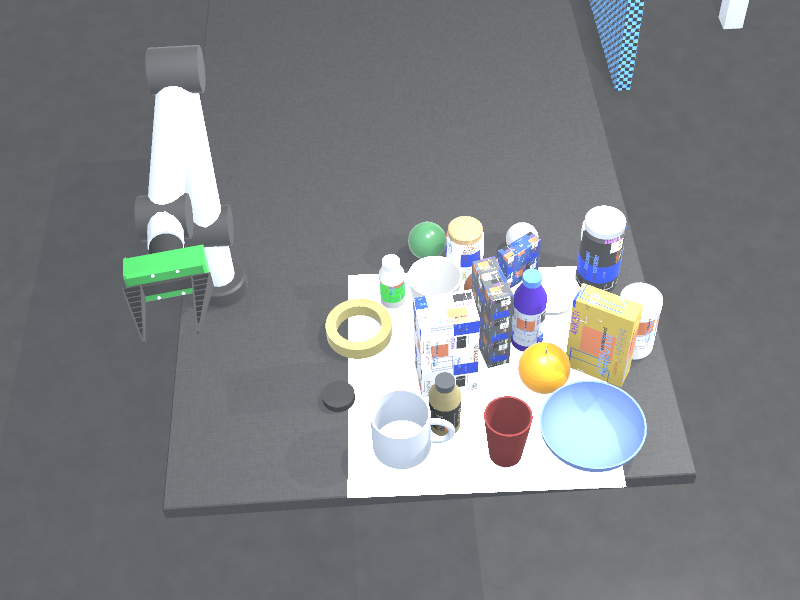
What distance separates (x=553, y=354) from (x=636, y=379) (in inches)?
6.19

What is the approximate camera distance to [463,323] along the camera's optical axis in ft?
5.411

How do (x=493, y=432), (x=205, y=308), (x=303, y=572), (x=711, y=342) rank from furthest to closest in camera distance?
(x=711, y=342) → (x=303, y=572) → (x=493, y=432) → (x=205, y=308)

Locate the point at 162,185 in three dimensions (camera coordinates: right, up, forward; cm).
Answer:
(-34.4, 16.6, 161.9)

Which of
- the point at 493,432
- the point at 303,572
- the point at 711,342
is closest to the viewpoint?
the point at 493,432

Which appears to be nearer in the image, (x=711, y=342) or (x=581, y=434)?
(x=581, y=434)

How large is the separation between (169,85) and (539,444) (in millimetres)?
765

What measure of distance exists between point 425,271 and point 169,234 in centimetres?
45.0

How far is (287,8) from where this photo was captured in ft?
8.093

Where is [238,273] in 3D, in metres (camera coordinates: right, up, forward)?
(-0.276, 0.045, 1.912)

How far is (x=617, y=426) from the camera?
67.74 inches

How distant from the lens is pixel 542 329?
5.908ft

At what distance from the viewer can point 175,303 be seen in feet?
9.919

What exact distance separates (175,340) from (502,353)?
1.376 m

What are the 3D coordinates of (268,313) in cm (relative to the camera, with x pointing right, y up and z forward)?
(-22.3, -2.3, 189.8)

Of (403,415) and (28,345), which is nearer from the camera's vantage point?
(403,415)

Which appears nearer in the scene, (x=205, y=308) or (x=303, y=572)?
(x=205, y=308)

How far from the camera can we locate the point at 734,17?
12.124ft

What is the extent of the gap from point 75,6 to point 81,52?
0.900ft

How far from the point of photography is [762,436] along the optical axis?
269.3 cm

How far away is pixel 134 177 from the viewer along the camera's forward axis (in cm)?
335.2

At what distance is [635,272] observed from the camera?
193.3 cm

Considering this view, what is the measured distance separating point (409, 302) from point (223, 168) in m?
0.494
